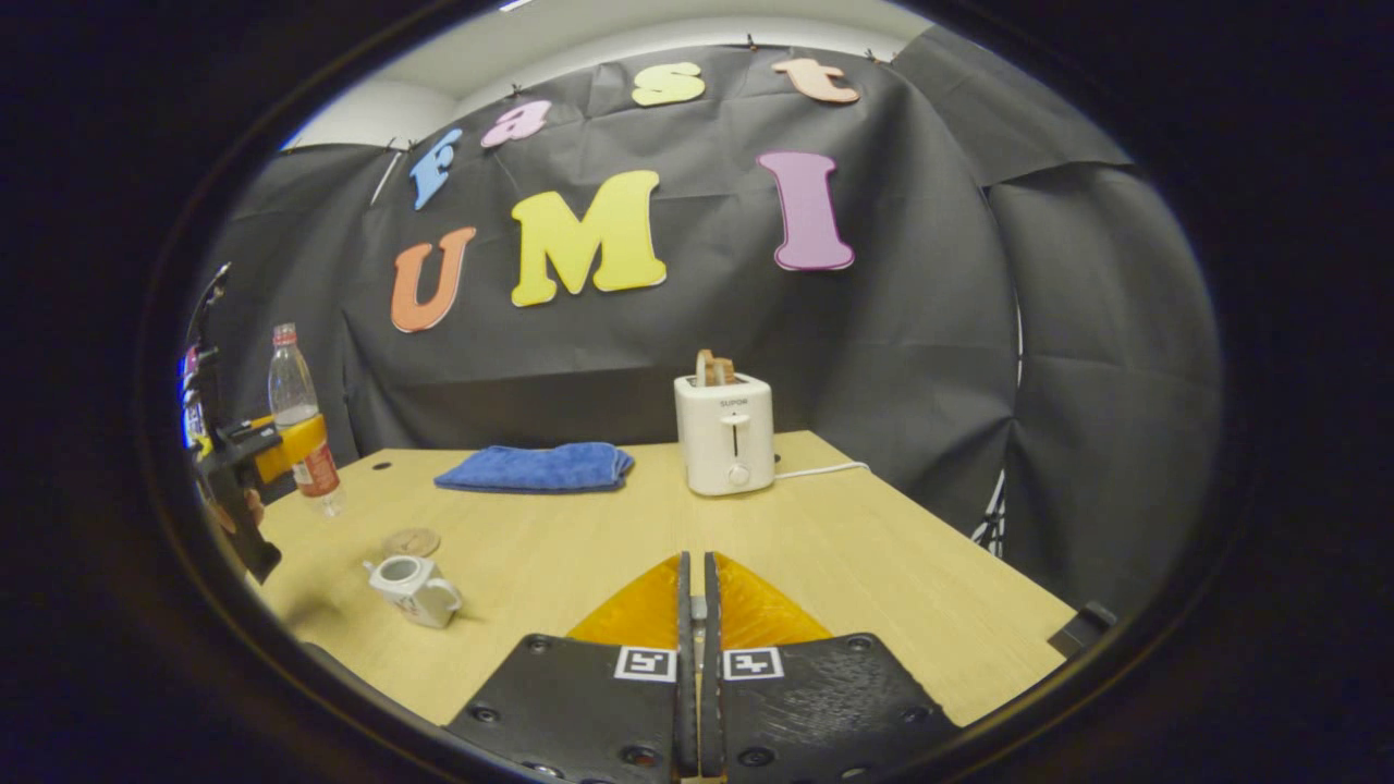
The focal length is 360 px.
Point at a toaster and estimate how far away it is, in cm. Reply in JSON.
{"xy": [725, 433], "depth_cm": 48.3}
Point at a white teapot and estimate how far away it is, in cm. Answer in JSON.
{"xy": [414, 588], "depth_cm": 18.5}
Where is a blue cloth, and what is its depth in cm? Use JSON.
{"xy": [536, 467], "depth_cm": 60.5}
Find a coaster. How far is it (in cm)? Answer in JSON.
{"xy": [412, 541], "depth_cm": 34.7}
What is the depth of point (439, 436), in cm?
84.6
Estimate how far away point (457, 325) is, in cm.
75.6
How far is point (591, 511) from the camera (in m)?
0.484
